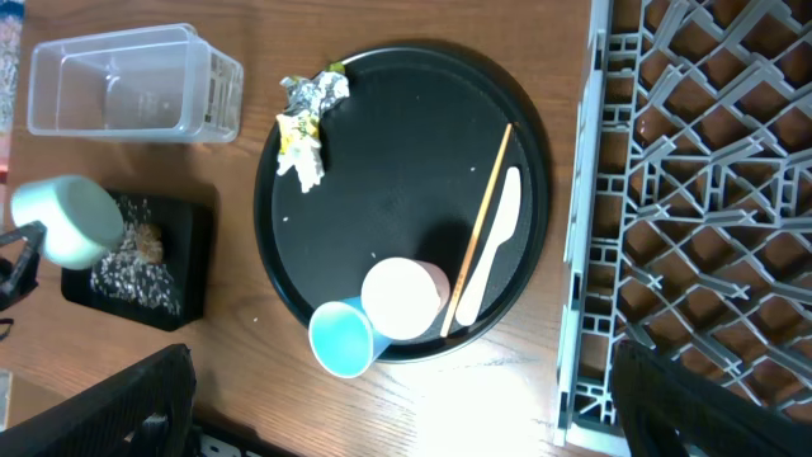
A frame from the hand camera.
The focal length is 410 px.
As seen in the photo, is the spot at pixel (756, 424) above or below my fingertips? below
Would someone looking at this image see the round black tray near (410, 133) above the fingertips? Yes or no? yes
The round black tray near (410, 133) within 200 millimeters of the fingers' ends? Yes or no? no
